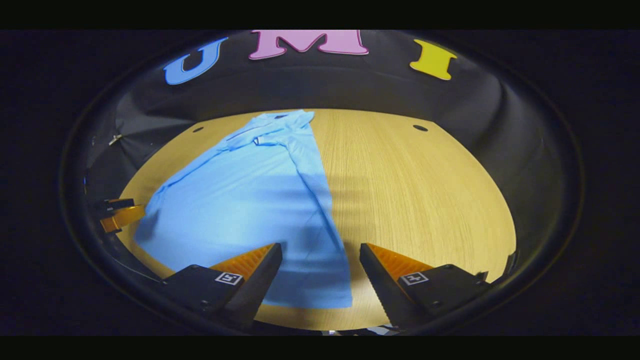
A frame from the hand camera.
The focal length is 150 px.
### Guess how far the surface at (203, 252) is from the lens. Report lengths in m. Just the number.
0.159

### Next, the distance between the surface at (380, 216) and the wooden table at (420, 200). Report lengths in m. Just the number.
0.089

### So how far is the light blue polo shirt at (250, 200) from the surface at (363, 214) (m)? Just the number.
0.178

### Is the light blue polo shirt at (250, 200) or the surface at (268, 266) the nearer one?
surface at (268, 266)

